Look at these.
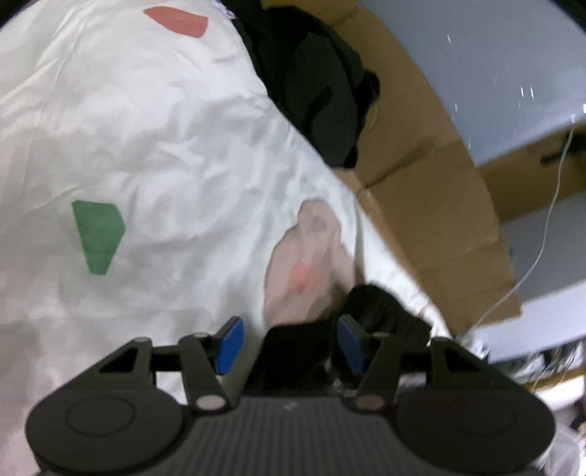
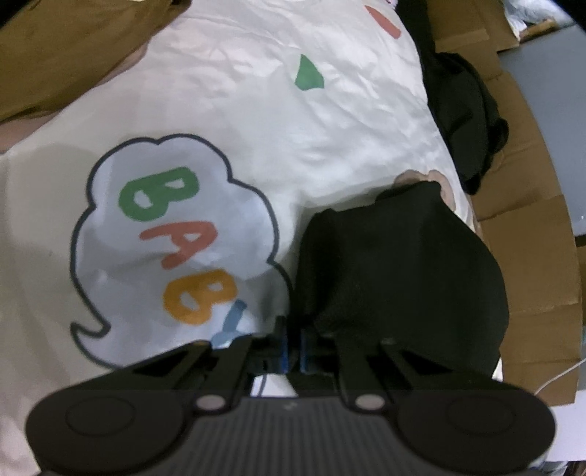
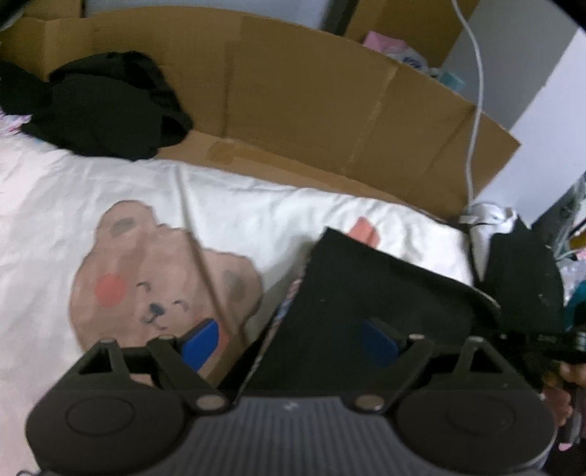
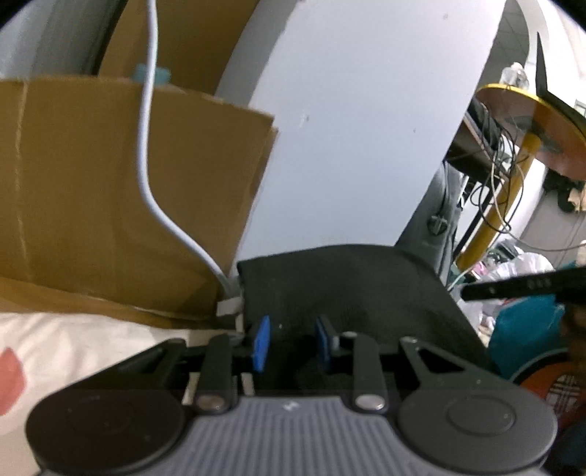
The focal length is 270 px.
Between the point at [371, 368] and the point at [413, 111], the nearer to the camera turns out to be the point at [371, 368].
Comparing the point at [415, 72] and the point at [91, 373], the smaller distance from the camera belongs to the point at [91, 373].
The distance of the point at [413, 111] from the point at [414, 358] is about 254 mm.
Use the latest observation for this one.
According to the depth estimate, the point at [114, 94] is 139 mm from the camera.
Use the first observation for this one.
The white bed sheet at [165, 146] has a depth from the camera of 199 mm.
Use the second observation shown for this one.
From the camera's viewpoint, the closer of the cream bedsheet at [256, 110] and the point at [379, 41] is the cream bedsheet at [256, 110].
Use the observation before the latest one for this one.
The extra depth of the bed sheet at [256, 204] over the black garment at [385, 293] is 61 mm.
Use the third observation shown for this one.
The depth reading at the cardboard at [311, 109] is 341 mm.
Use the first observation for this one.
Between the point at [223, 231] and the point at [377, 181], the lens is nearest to the point at [223, 231].
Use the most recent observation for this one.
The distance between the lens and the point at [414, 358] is 77 mm.
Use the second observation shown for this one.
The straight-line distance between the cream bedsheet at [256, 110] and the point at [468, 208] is 385 mm.
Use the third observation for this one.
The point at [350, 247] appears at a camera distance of 283 mm.
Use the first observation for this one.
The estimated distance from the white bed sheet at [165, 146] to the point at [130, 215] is 72 mm.
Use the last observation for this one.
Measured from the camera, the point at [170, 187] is 190 mm away.
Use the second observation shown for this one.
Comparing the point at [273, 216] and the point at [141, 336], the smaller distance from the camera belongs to the point at [141, 336].
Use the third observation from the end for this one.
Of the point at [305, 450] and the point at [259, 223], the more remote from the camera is the point at [259, 223].
